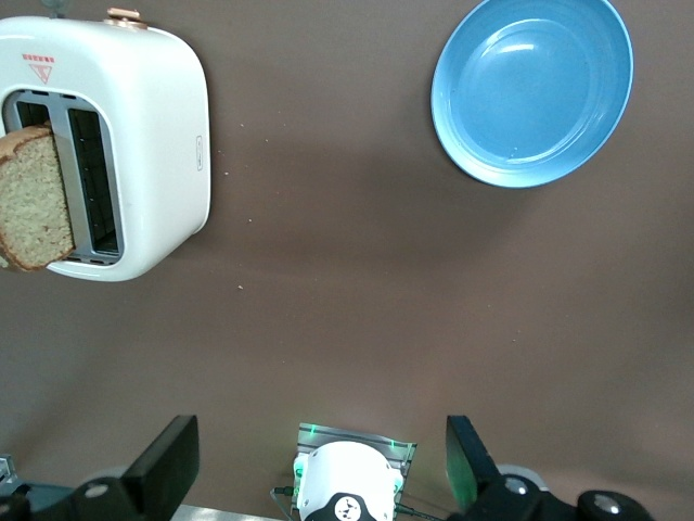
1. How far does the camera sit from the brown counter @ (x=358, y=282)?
Close to 567 mm.
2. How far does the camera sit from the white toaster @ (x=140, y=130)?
Close to 348 mm.
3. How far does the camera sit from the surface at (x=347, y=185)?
Close to 509 mm.
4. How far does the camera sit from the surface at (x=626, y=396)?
Close to 616 mm.
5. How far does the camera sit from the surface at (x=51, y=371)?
Close to 679 mm.
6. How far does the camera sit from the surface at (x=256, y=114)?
Close to 481 mm.
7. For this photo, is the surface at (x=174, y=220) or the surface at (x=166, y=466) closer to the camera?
The nearer one is the surface at (x=166, y=466).
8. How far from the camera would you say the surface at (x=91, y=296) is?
Somewhere near 609 mm.
